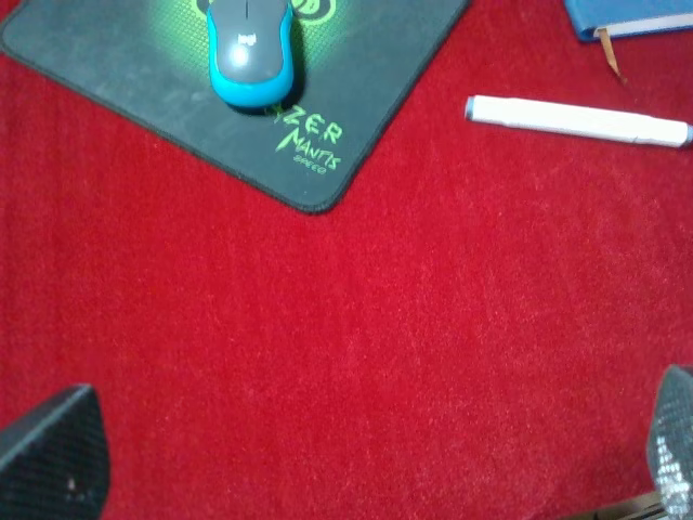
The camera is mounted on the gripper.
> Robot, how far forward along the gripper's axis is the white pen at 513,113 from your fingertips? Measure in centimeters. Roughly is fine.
35 cm
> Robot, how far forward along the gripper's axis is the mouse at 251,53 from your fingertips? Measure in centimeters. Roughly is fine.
34 cm
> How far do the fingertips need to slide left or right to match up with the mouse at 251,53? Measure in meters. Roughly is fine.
0.07 m to the left
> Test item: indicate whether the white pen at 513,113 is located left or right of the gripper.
Right
